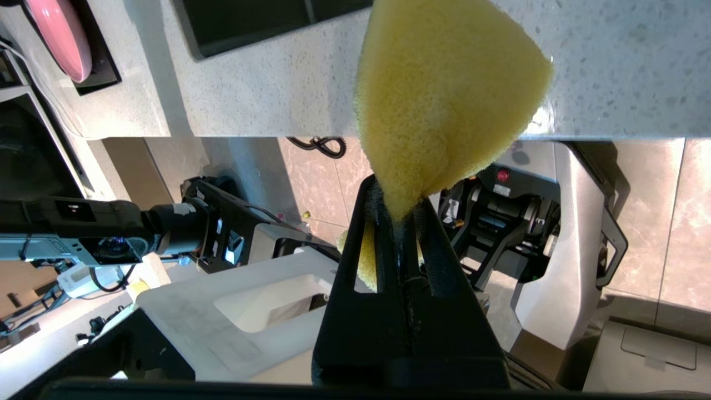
Checking: how far is the point at 294,217 from my camera right now?
211.0 cm
For the log: distance between the point at 52,118 and the point at 44,168?
16.5 cm
Checking: how far is the point at 44,168 from my camera right now?
115.1 cm
Would you say the point at 666,334 lies more than 40 cm from where the camera is? Write 1 for yes and 0 for no.
1
